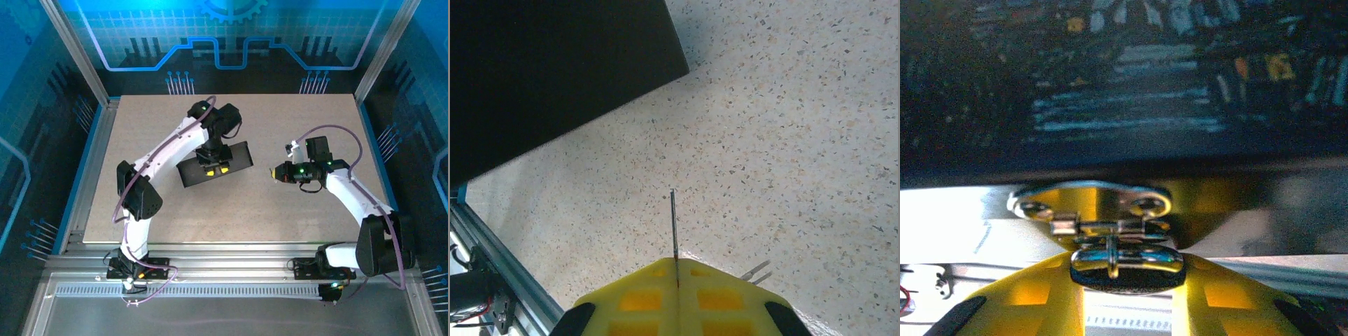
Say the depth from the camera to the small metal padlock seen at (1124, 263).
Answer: 3 inches.
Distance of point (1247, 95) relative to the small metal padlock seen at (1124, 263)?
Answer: 2 inches.
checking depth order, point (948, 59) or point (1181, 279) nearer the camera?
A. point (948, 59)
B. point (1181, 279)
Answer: A
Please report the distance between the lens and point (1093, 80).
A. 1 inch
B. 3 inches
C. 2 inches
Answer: C
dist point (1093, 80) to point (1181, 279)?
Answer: 2 inches.
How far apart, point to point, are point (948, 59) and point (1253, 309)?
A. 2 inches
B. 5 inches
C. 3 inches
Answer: C
